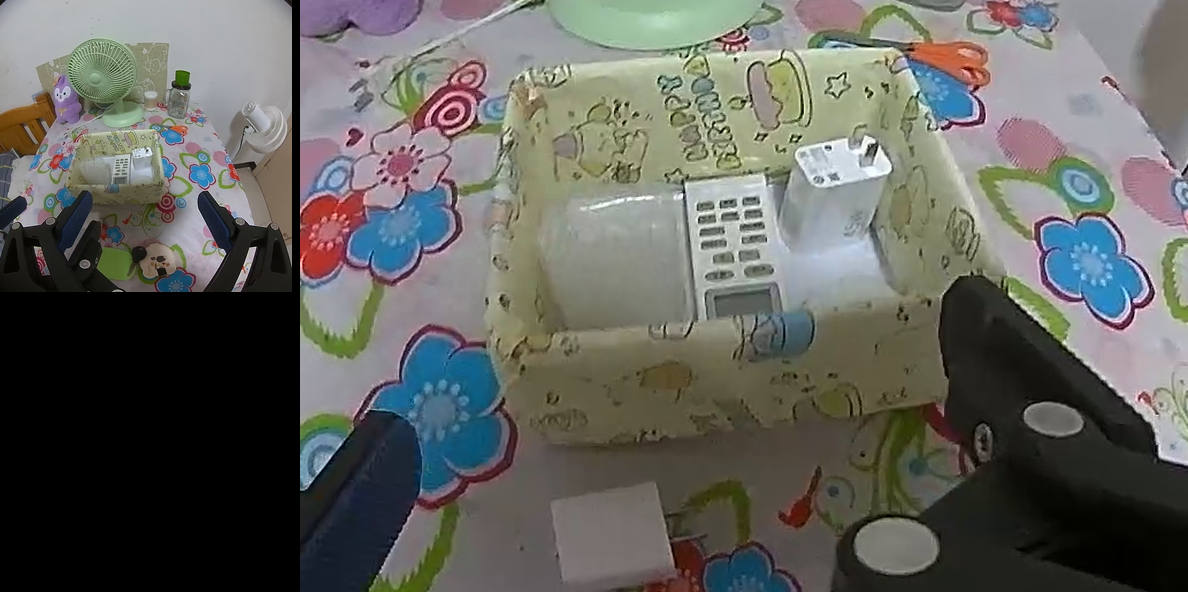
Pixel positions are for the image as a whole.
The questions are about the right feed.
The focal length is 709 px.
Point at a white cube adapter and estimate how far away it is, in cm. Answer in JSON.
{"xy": [612, 537], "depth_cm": 26.2}
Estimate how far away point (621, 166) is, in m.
0.376
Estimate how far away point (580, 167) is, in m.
0.372
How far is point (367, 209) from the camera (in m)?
0.405
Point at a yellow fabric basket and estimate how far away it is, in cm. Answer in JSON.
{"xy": [727, 387], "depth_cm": 26.9}
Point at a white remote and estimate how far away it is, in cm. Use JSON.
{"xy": [733, 243], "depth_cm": 35.3}
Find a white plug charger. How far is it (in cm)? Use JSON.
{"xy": [836, 186], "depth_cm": 33.6}
